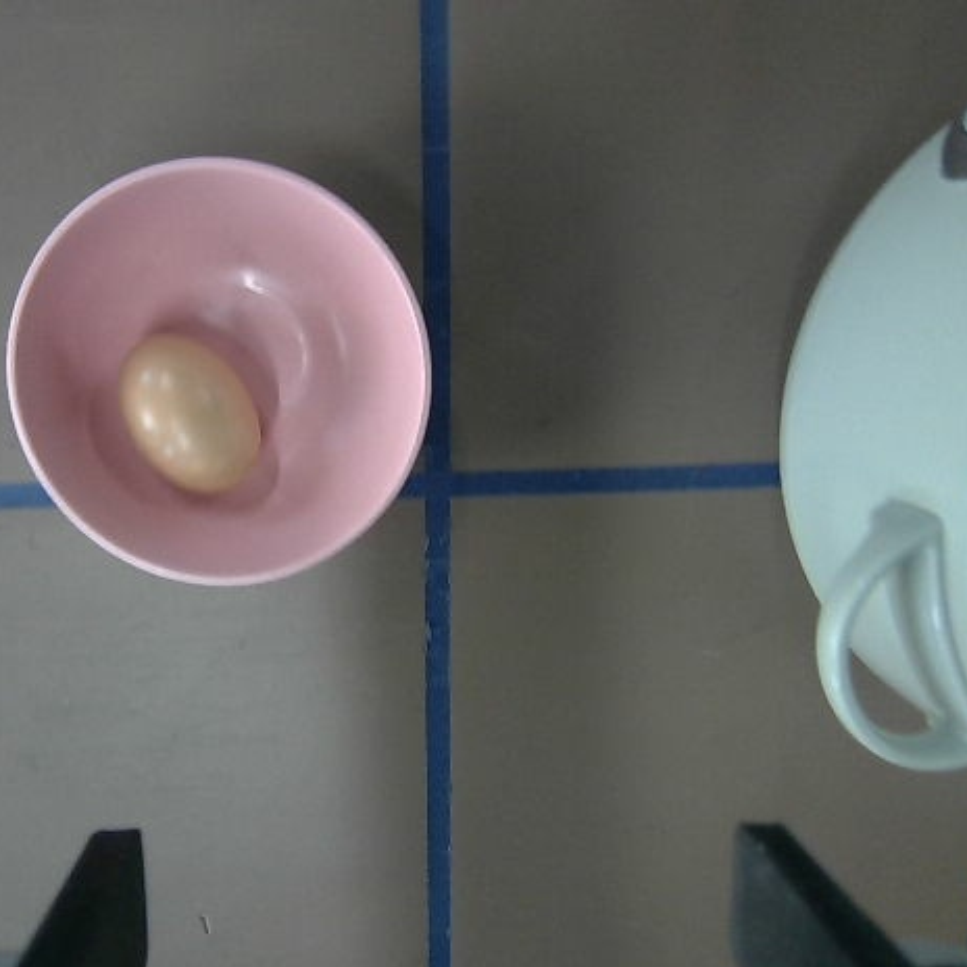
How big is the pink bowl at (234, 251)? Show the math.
Real size ≈ 13.4 cm
Edge pixels: (217, 159), (217, 582)
Size in pixels = 582 - 159 = 423 px
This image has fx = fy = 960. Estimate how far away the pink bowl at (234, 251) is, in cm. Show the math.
Distance from the camera = focal length * real size / size in pixels = 960 * 13.4 / 423 = 30.4 cm
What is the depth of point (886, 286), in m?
0.292
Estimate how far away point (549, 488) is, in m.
0.370
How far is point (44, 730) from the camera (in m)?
0.396
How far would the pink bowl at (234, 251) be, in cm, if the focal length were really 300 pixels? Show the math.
Distance from the camera = focal length * real size / size in pixels = 300 * 13.4 / 423 = 9.5 cm
